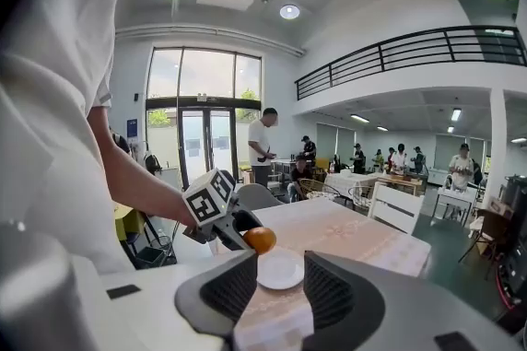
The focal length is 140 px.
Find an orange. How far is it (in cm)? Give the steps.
Pixel: (262, 239)
Edges: (251, 229), (272, 249)
Apparent size = sqrt((272 - 251)^2 + (249 - 229)^2) = 29 px
Physical size ≈ 6.2 cm
Distance from the camera = focal length * physical size / apparent size = 140 * 6.2 / 29 = 29.9 cm
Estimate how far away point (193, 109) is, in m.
3.272
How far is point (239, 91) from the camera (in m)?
3.803
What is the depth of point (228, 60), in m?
3.360
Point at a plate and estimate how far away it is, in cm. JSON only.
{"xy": [280, 274], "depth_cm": 34.4}
